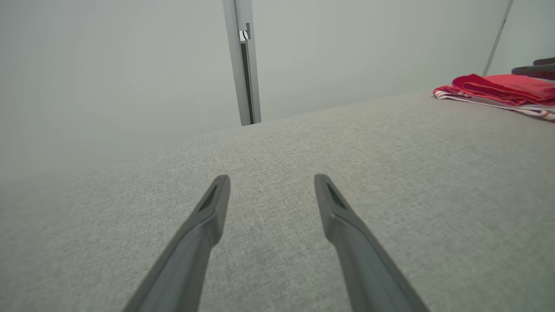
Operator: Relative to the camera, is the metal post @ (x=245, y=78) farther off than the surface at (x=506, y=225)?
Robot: yes
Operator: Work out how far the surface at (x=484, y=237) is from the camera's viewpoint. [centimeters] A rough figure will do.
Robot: 12 centimeters
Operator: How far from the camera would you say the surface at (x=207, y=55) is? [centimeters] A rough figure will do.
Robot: 52 centimeters
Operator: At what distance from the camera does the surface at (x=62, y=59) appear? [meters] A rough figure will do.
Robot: 0.42 meters
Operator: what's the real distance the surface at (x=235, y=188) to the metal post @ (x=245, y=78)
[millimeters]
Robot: 493 millimeters
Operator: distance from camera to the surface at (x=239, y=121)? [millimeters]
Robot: 634 millimeters
